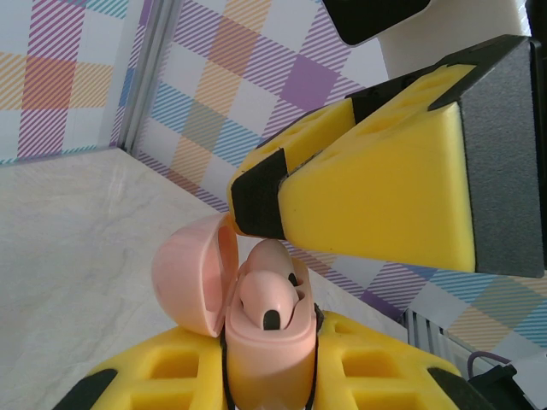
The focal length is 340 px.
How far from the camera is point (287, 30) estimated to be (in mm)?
632

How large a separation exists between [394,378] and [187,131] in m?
0.764

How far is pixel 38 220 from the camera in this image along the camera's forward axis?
0.462 meters

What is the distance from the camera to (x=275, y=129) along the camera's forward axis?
0.693 metres

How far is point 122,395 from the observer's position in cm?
5.3

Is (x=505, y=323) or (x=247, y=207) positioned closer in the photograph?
(x=247, y=207)

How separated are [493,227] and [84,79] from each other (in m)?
0.719

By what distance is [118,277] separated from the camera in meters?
0.439

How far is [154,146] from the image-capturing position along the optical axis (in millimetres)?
806

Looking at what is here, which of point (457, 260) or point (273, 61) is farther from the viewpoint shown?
point (273, 61)

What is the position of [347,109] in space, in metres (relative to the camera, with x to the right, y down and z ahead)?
(0.028, -0.035, 0.120)

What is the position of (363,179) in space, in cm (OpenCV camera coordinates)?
(1.9, -0.5, 6.6)

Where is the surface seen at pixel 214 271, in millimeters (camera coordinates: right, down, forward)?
(-12, 15, 78)

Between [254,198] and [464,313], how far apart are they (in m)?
0.723

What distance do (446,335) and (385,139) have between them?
2.441 ft

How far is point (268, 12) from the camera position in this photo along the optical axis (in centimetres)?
63.4

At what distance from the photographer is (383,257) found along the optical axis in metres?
0.069

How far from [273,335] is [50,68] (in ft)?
2.156

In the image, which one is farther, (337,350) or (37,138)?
(37,138)

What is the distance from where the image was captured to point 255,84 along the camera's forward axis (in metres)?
0.682

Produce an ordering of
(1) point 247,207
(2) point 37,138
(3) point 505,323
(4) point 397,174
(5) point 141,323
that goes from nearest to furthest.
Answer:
(4) point 397,174 → (1) point 247,207 → (5) point 141,323 → (2) point 37,138 → (3) point 505,323

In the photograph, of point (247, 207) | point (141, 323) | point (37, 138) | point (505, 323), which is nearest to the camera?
point (247, 207)

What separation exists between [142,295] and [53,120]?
0.397m
